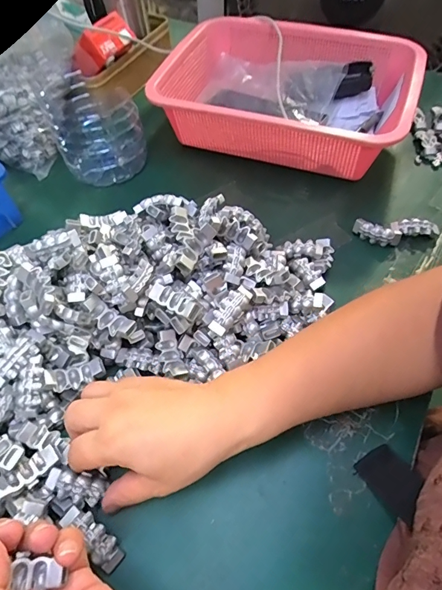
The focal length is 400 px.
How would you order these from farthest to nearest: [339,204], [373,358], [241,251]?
[339,204] > [241,251] > [373,358]

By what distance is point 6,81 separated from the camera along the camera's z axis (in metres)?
0.48

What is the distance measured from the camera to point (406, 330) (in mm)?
269

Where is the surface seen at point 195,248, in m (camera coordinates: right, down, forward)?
(-0.023, -0.041, 0.349)

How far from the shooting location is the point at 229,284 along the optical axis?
349mm

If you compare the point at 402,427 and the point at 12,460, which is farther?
the point at 402,427

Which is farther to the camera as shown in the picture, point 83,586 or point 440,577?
point 83,586

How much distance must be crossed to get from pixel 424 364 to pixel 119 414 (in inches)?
8.14

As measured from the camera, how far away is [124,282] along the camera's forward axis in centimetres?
32.8

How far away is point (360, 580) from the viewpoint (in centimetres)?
26.2

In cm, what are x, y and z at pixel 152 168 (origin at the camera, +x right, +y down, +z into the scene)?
(-8.7, -16.1, 50.3)

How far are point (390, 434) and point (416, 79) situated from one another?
38.7cm

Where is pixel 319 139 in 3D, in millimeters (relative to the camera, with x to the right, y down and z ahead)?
(104, -164, 419)

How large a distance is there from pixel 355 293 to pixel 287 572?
9.60 inches

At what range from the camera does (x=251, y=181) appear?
0.48 metres

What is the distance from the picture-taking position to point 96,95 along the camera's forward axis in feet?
1.82

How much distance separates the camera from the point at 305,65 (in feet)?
1.66

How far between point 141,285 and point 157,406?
0.11 meters

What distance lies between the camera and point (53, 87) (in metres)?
0.50

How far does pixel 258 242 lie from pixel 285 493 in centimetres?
21.6

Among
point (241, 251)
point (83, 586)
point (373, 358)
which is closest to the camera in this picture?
point (83, 586)

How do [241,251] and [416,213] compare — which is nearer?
[241,251]

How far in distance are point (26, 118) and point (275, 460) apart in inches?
19.06
